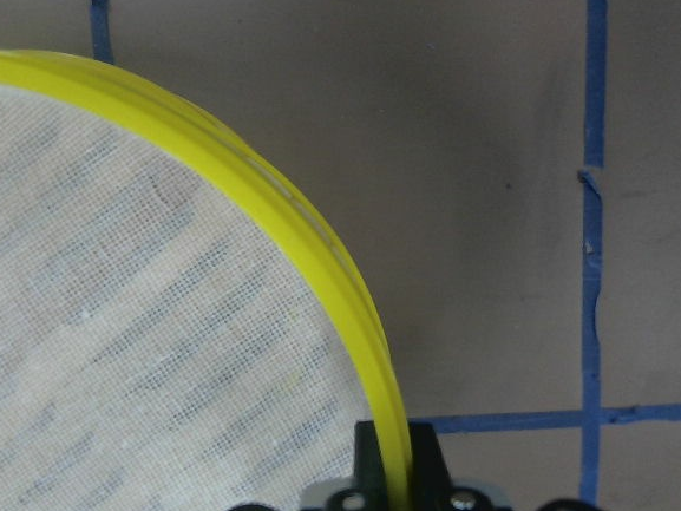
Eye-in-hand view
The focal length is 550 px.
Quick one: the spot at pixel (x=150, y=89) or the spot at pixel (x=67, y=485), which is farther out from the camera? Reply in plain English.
As for the spot at pixel (x=67, y=485) and the spot at pixel (x=150, y=89), the farther away is the spot at pixel (x=67, y=485).
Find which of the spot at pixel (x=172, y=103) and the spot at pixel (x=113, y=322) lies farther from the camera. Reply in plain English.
Between the spot at pixel (x=113, y=322) and the spot at pixel (x=172, y=103), the one that lies farther from the camera is the spot at pixel (x=113, y=322).
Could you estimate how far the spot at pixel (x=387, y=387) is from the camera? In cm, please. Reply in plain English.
From the look of it, the spot at pixel (x=387, y=387) is 11.6 cm from the camera.
